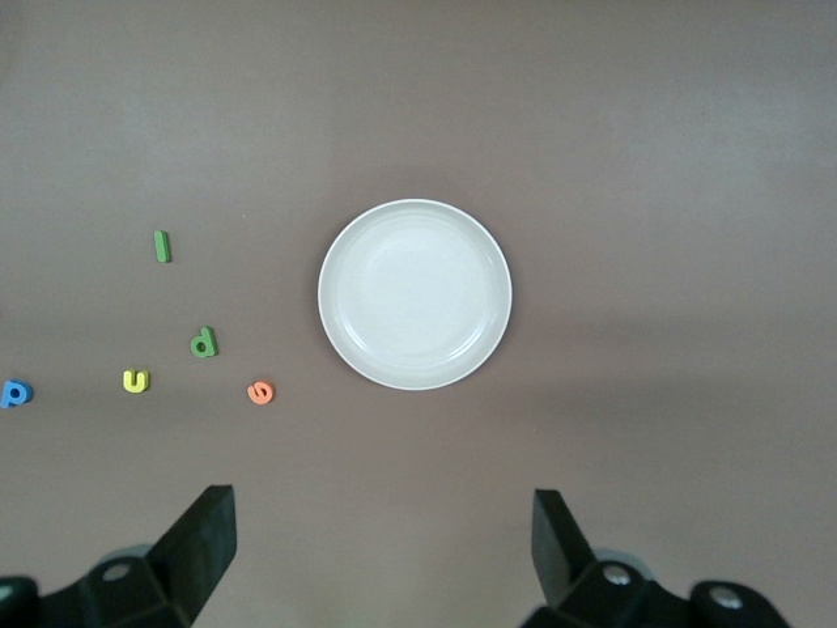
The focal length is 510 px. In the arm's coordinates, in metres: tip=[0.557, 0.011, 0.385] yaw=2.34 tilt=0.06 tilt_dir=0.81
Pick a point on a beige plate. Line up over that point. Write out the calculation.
Beige plate: pixel (415, 296)
Where the gripper would land: (407, 309)
Gap right in the picture: about 0.009 m
Gap up in the picture: about 0.014 m
Picture right, in the arm's axes = (cos(yaw), sin(yaw)) = (cos(2.34), sin(2.34)) = (-0.696, 0.718)
Picture up, in the arm's axes = (-sin(yaw), cos(yaw)) = (-0.718, -0.696)
Move = gap right * picture right + gap up * picture up = 0.009 * (-0.696, 0.718) + 0.014 * (-0.718, -0.696) = (-0.016, -0.003) m
Target = tip + move = (0.557, 0.011) + (-0.016, -0.003) = (0.541, 0.008) m
Distance to move = sqrt((-0.016)^2 + (-0.003)^2) = 0.016 m
Lined up already (within 0.02 m)? 0.016 < 0.02, so yes
